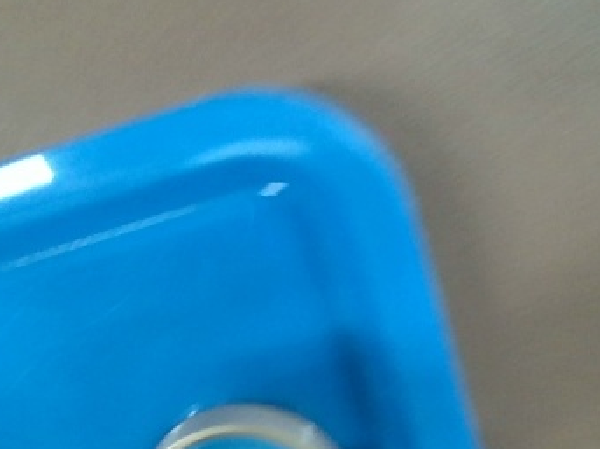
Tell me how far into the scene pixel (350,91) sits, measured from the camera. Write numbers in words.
eighteen centimetres

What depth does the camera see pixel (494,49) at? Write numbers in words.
eighteen centimetres

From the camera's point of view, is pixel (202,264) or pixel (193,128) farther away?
pixel (202,264)

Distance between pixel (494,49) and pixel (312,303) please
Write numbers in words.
eight centimetres

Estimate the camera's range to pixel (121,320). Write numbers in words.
nineteen centimetres

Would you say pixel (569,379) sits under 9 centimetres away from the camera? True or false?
false

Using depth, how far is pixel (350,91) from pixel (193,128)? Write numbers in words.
five centimetres

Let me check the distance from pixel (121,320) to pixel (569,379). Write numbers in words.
thirteen centimetres

